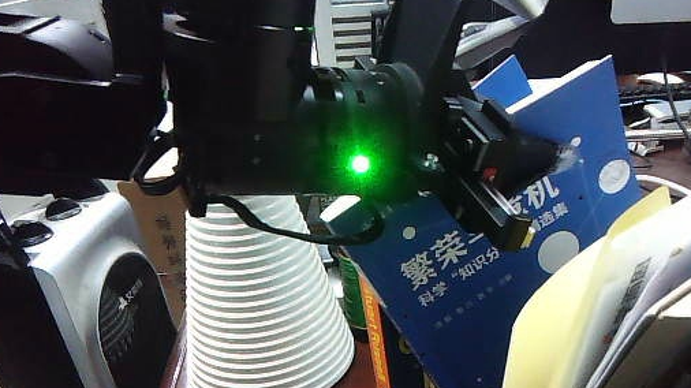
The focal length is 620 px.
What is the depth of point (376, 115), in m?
0.260
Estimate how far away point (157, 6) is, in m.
0.214
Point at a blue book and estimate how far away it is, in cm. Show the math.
Location: (452, 293)
Opposite edges: (413, 350), (629, 166)
Apparent span = √((629 - 413)² + (350 - 166)²) = 284 px
Real span ≈ 16.0 cm
Depth = focal length · real span / apparent span = 620 · 16.0 / 284 = 34.9 cm
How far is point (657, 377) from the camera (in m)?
0.250
